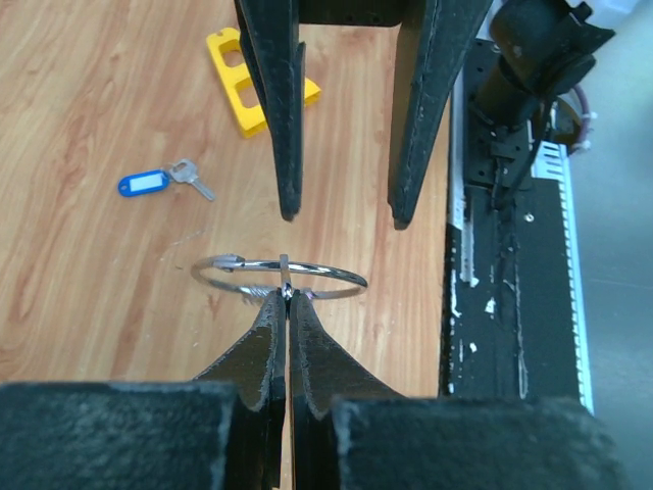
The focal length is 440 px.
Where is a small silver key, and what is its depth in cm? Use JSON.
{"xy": [184, 168], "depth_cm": 42.6}
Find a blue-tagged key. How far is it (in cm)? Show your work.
Location: (139, 184)
Endpoints: (118, 188), (168, 178)
Size in pixels = √((168 - 118)² + (188 - 178)²) = 51 px
True size ≈ 4.7 cm
Distance from the camera = focal length · true size / size in pixels = 440 · 4.7 / 51 = 40.5 cm
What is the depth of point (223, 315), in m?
0.38
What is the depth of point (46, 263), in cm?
38.3
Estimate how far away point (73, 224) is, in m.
0.40
